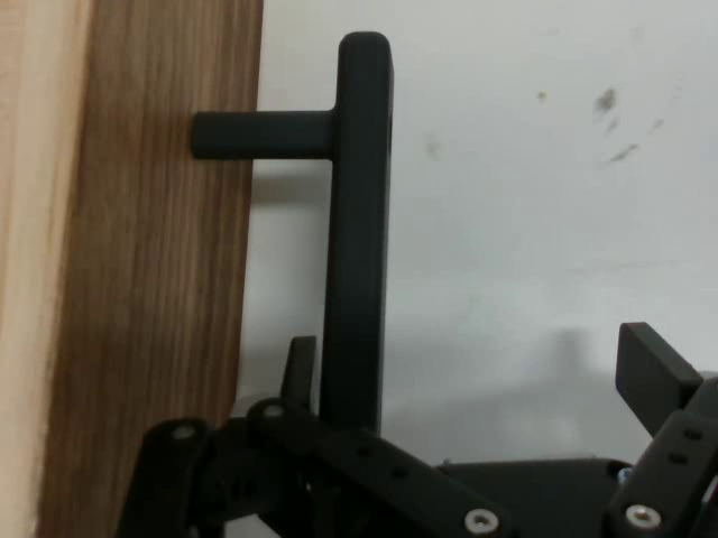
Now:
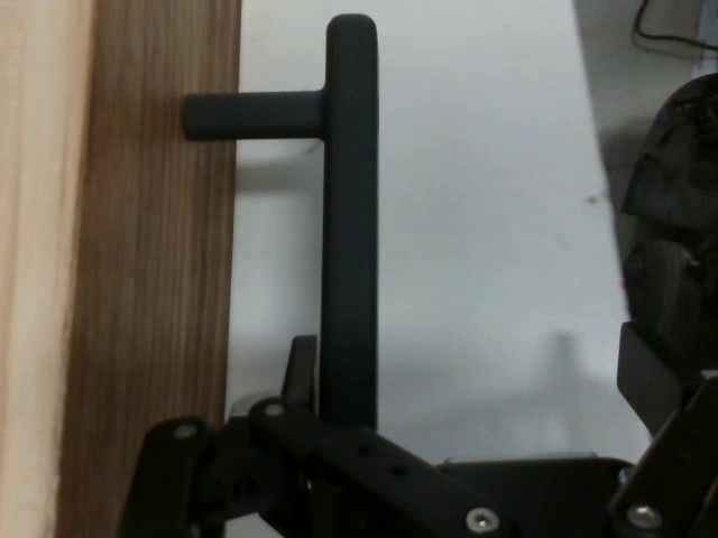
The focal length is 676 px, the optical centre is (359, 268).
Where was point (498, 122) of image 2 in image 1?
out of view
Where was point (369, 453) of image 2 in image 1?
on the gripper
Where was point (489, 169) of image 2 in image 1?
out of view
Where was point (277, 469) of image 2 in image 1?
moved
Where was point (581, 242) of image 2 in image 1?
out of view
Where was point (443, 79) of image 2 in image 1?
out of view
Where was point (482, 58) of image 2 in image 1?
out of view
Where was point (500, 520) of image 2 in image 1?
on the gripper
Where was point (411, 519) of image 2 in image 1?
on the gripper
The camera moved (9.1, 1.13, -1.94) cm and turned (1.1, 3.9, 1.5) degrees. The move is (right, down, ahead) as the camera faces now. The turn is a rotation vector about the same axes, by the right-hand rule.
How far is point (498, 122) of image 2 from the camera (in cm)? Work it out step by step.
Match in image 1: out of view, so can't triangulate
Depth ≈ 25.4 cm
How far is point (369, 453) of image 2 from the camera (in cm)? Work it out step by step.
Match in image 1: it moves with the camera, so can't triangulate
Depth ≈ 11.3 cm
